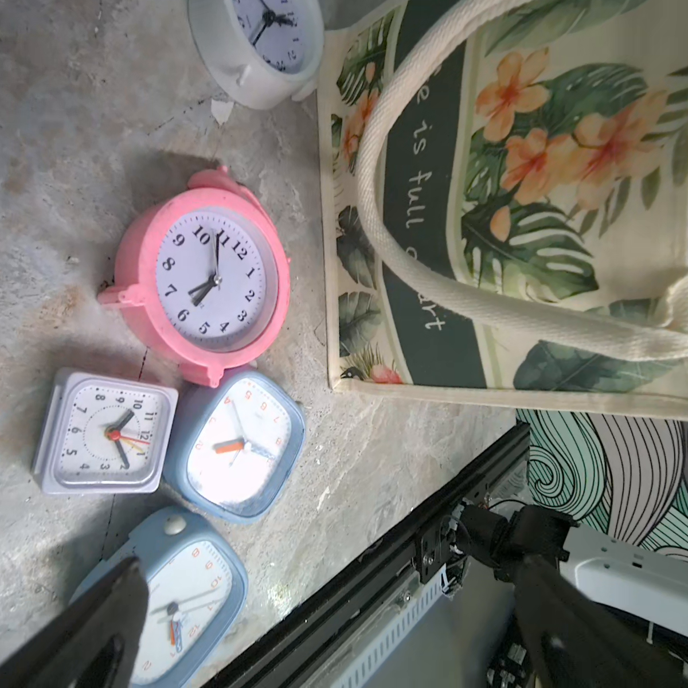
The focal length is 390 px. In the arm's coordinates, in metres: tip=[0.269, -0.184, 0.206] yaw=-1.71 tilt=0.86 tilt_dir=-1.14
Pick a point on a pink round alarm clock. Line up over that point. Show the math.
Pink round alarm clock: at (206, 285)
Where the gripper would land: (110, 429)
Gap right in the image ≈ 0.056 m
Gap up in the image ≈ 0.083 m
Image right, in the arm's axes = (cos(yaw), sin(yaw)) = (cos(-1.71), sin(-1.71)) = (-0.139, -0.990)
Image up, in the arm's axes = (-sin(yaw), cos(yaw)) = (0.990, -0.139)
Move = gap right × image right + gap up × image up = 0.056 × (-0.139, -0.990) + 0.083 × (0.990, -0.139) = (0.074, -0.067) m
Target = tip + move = (0.269, -0.184) + (0.074, -0.067) = (0.343, -0.251) m
Length of the move = √(0.074² + (-0.067)²) = 0.100 m
Already lined up (within 0.02 m)? 0.100 ≥ 0.02, so no
